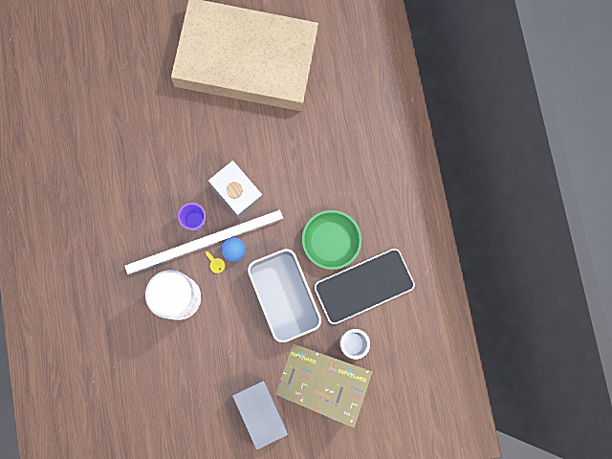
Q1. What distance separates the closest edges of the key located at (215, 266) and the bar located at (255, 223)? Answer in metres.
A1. 0.006 metres

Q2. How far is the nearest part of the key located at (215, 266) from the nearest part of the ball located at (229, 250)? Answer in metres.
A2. 0.011 metres

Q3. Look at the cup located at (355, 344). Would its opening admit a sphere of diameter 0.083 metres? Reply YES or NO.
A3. NO

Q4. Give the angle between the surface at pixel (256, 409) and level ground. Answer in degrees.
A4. 0°

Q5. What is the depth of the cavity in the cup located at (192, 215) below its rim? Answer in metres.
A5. 0.046 metres

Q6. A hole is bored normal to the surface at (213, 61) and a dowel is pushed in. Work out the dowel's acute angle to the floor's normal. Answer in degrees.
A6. 0°

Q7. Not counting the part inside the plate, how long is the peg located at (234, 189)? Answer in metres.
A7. 0.011 metres

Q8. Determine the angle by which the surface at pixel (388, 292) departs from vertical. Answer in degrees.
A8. 90°

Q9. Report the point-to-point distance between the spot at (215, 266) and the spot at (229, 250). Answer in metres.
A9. 0.050 metres

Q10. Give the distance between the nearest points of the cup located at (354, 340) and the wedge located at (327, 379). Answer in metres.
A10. 0.009 metres

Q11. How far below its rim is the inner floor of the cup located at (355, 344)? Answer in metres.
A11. 0.047 metres

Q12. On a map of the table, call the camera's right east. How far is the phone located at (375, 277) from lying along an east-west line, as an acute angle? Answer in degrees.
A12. 24°

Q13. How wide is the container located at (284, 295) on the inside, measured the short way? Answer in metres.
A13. 0.076 metres

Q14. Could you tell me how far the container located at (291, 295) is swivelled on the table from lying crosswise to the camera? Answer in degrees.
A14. 68°

